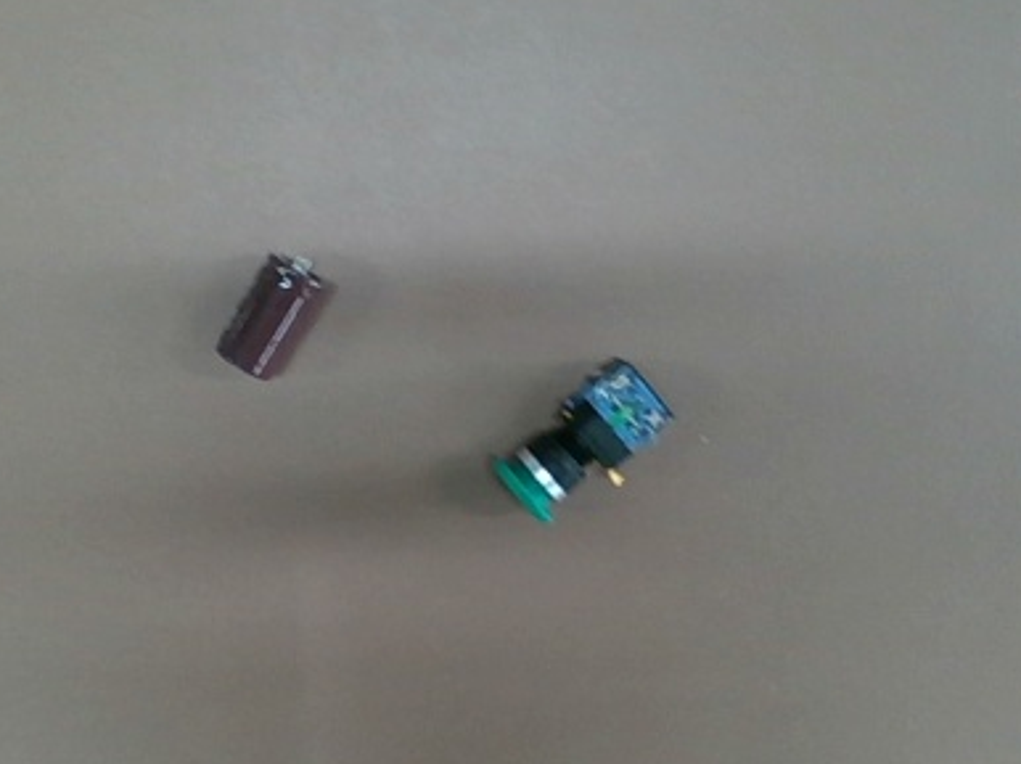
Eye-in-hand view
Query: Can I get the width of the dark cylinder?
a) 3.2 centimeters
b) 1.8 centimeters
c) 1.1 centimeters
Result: a)
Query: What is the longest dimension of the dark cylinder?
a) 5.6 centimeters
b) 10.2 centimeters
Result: a)
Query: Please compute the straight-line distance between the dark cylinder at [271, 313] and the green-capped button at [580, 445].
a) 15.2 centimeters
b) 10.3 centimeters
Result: a)
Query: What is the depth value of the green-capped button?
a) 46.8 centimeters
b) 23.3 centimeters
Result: a)
